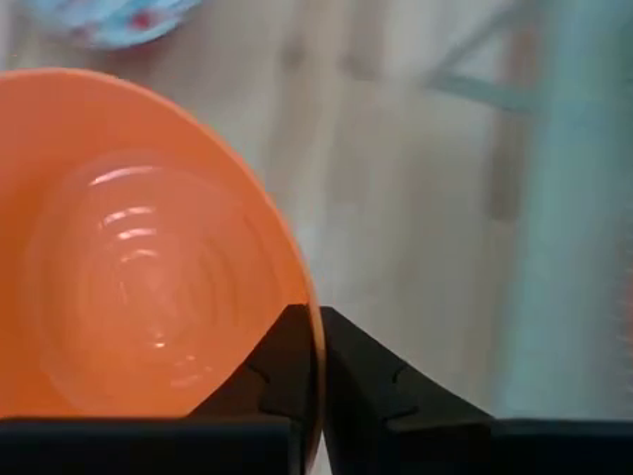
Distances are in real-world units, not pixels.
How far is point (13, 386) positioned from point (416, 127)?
0.316m

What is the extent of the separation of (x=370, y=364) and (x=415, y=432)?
0.023 m

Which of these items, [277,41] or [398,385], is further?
[277,41]

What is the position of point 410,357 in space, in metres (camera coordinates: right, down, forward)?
(0.068, 0.089, 0.345)

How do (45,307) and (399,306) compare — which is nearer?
(45,307)

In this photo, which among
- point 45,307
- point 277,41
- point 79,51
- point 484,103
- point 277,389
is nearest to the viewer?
point 277,389

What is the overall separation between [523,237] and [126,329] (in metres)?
0.327

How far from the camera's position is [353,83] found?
35.2 centimetres

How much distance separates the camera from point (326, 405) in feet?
0.290

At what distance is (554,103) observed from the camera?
0.396 meters

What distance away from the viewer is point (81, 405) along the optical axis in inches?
5.54

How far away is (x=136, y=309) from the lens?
13.8 centimetres

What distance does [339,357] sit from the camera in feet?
0.261

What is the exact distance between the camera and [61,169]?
12.7 cm

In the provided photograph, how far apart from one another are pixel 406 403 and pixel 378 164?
301mm

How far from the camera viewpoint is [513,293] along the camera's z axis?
371mm

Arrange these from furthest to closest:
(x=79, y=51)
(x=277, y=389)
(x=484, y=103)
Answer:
(x=484, y=103), (x=79, y=51), (x=277, y=389)

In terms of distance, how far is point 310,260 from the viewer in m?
0.332

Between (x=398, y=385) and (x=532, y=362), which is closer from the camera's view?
(x=398, y=385)

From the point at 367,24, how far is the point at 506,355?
0.906 ft

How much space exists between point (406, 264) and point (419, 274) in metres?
0.012

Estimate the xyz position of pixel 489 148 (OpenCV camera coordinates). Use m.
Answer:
(0.135, -0.070, 0.377)

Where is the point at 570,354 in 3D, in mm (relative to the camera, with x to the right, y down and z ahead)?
(197, 92, 379)
